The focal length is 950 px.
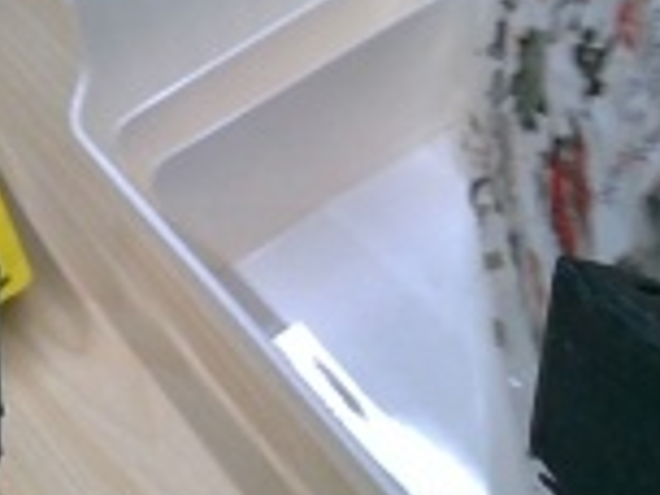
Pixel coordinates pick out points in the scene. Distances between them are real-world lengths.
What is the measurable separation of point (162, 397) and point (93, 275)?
0.192ft

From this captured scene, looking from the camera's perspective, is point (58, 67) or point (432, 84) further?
point (58, 67)

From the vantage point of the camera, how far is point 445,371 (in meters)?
0.300

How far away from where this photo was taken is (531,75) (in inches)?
9.79

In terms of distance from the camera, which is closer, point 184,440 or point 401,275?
point 184,440

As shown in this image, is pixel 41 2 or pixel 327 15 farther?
pixel 41 2

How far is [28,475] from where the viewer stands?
0.283 metres

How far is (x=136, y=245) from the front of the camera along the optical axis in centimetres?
33.7

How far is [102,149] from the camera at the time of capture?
11.92 inches

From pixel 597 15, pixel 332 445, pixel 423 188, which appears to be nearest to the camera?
pixel 597 15

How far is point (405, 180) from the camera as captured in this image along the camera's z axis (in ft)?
1.138

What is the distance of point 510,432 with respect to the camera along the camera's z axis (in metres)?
0.266

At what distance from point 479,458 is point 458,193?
0.326 ft

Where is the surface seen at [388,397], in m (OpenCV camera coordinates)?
(0.017, 0.046, 0.296)

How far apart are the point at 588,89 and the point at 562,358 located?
126 mm

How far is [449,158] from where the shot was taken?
1.151ft

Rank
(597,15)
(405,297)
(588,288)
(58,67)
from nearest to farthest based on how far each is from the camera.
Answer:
(588,288), (597,15), (405,297), (58,67)

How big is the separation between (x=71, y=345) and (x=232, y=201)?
0.242ft

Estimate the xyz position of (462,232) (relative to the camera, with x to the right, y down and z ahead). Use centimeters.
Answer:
(4.3, -0.5, 33.1)

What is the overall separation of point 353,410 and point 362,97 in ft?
0.335

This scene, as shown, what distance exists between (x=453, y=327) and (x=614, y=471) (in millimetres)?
219

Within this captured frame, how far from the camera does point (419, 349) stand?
30.5 centimetres

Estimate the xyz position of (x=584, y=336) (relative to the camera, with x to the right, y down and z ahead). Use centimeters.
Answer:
(2.4, 0.9, 9.5)
